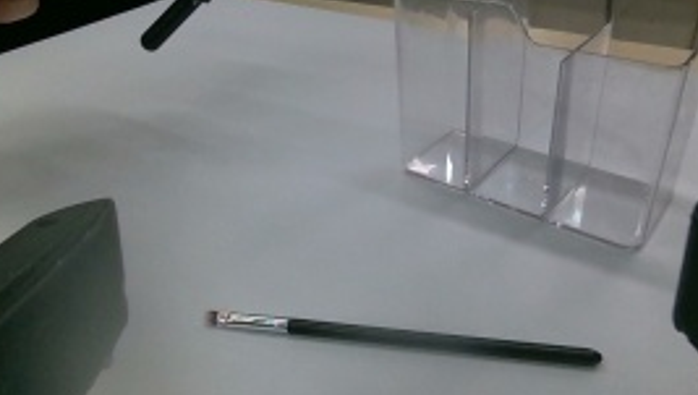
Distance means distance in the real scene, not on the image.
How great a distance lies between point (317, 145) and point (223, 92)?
0.118m

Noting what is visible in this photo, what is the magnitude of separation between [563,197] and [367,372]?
0.120 m

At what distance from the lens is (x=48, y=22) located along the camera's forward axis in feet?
3.313

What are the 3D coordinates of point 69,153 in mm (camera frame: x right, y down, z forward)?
(-182, -29, 365)

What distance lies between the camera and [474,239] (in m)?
0.261

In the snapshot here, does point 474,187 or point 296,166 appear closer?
point 474,187

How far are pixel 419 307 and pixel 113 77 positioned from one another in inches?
14.19

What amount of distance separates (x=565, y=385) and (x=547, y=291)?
45 mm

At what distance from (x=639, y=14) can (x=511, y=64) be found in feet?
0.216

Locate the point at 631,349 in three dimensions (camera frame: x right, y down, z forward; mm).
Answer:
(101, 54, 204)

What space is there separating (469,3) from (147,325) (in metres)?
0.188

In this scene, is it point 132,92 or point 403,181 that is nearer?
point 403,181

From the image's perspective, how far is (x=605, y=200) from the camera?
0.242 metres

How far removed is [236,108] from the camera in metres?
0.400

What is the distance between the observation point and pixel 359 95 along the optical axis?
39.9cm

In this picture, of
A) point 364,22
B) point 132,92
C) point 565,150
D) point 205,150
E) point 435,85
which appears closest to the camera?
point 565,150

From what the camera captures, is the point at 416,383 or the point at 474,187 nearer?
the point at 416,383

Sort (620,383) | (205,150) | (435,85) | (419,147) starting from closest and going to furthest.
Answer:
1. (620,383)
2. (435,85)
3. (419,147)
4. (205,150)

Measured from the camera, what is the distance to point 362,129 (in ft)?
1.172

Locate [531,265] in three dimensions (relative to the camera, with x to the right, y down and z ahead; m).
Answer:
(0.078, 0.029, 0.244)

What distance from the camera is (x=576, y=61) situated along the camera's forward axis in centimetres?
21.6

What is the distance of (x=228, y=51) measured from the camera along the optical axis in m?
0.499

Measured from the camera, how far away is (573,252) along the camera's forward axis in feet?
0.817
